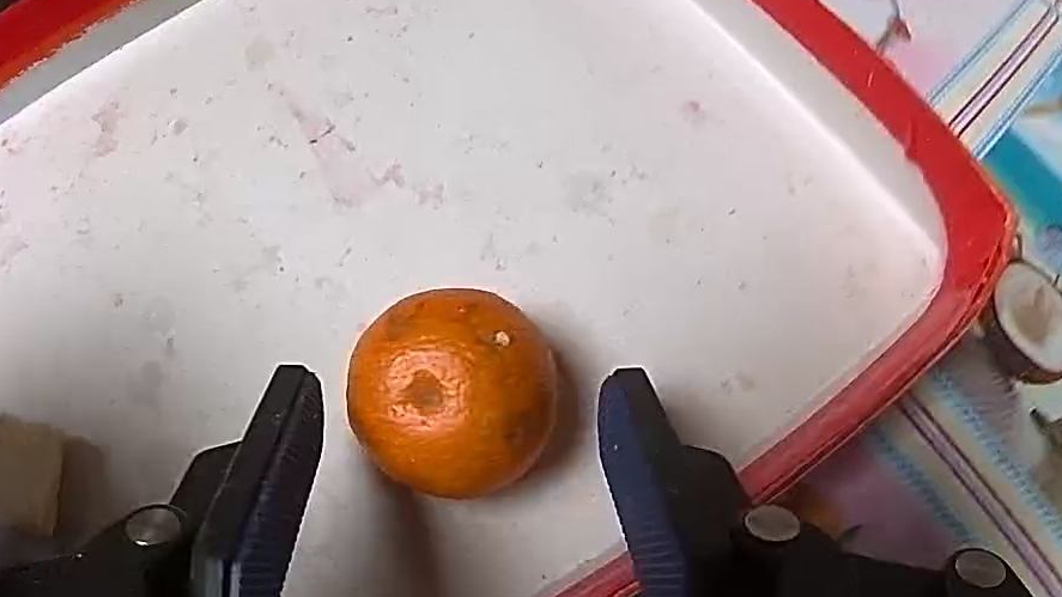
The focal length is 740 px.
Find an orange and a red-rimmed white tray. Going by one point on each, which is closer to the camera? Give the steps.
Orange: pixel (451, 379), depth ≈ 11.5 cm
Red-rimmed white tray: pixel (451, 40), depth ≈ 19.2 cm
Compare the depths: 11.5 < 19.2
Closer to the camera: orange
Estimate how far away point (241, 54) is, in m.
0.202
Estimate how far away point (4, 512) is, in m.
0.120
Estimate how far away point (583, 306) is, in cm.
15.0
